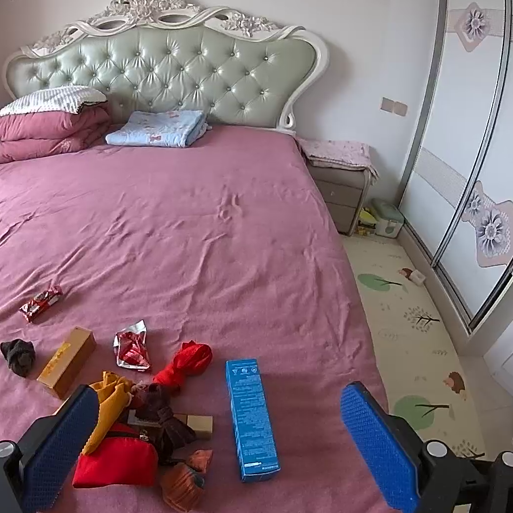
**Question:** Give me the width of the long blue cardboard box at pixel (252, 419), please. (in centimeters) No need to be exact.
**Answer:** About 5 cm across.

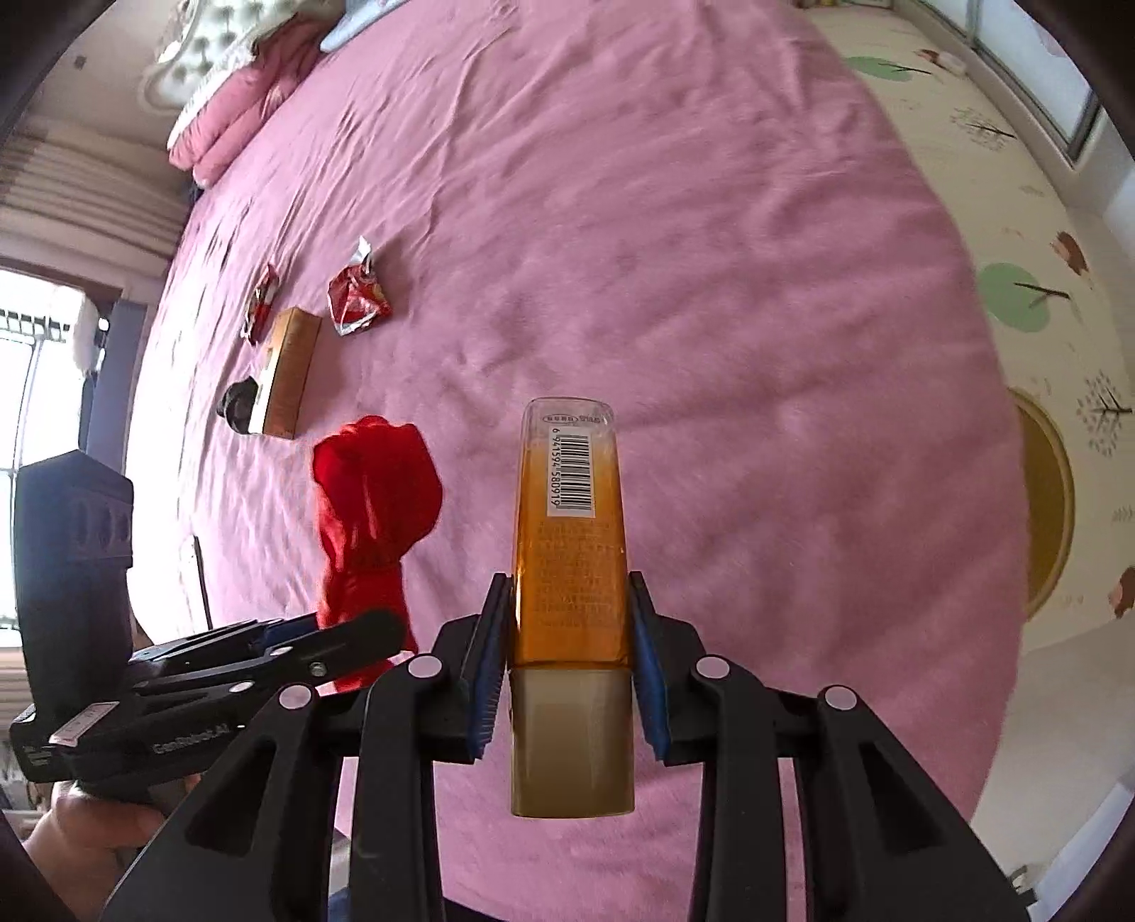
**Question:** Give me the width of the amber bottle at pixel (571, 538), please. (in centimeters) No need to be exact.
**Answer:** About 3 cm across.

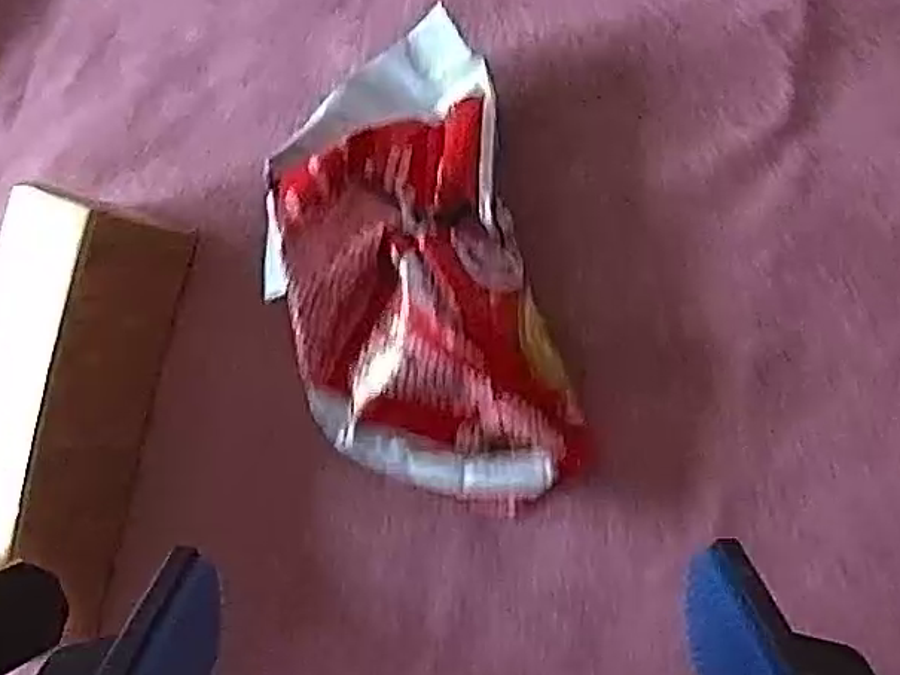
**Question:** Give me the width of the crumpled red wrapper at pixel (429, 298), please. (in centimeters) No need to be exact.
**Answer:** About 5 cm across.

